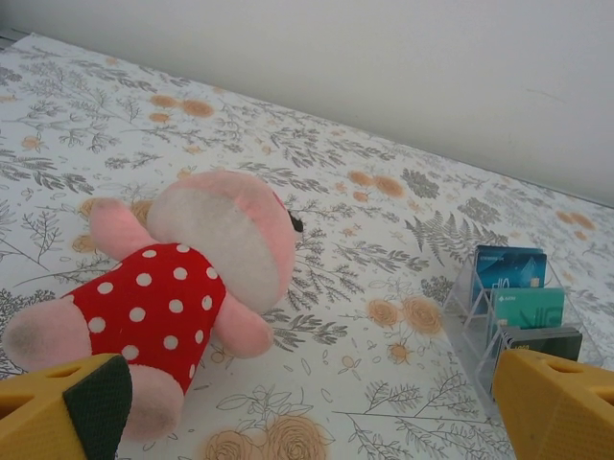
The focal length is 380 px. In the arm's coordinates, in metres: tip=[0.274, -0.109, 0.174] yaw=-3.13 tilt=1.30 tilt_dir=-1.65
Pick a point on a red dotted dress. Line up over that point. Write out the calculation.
Red dotted dress: pixel (182, 287)
Spot straight below the gripper: below the picture
Offset right in the picture ~ -0.044 m
Offset up in the picture ~ 0.094 m
Picture right, in the arm's axes = (cos(yaw), sin(yaw)) = (cos(-3.13), sin(-3.13)) = (-1.000, -0.012)
Picture up, in the arm's axes = (-sin(yaw), cos(yaw)) = (0.012, -1.000)
Move = offset right * picture right + offset up * picture up = -0.044 * (-1.000, -0.012) + 0.094 * (0.012, -1.000) = (0.045, -0.093) m
Target = tip + move = (0.274, -0.109) + (0.045, -0.093) = (0.319, -0.202) m
Length of the move = sqrt(0.045**2 + (-0.093)**2) = 0.103 m
Lined up before the move (within 0.02 m)? 0.103 >= 0.02, so no
